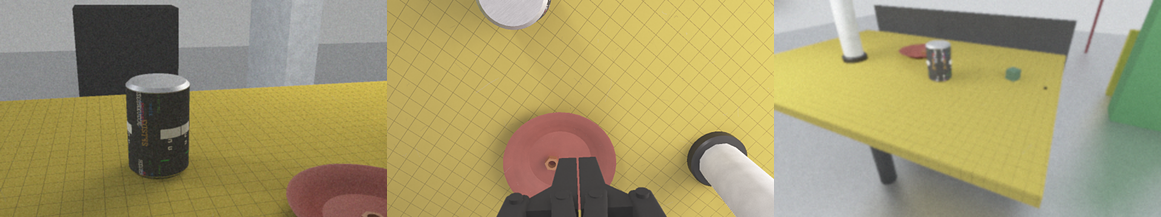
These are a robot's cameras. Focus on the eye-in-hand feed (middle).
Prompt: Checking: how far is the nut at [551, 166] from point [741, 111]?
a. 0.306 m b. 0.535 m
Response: a

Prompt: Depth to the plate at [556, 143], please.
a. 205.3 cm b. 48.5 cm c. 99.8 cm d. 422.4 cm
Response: b

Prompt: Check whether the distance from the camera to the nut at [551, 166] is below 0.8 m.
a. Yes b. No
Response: a

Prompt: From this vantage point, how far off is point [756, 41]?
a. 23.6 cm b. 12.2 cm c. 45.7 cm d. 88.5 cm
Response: c

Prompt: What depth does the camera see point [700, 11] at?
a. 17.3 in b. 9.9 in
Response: a

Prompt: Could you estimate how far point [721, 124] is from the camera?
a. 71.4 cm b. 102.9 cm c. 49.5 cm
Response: c

